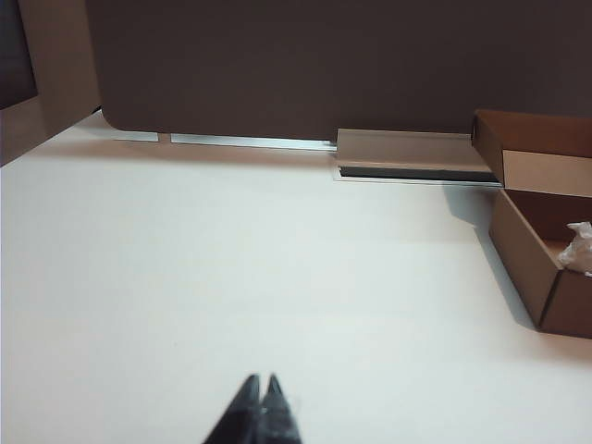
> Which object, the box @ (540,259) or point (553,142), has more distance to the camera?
Point (553,142).
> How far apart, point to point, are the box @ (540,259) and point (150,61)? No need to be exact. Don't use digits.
Sixty-five centimetres.
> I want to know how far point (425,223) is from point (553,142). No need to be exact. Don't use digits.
Twenty-eight centimetres.
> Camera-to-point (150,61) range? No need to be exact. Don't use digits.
Seventy-one centimetres.
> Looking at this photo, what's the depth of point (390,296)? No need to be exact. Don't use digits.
Forty centimetres.
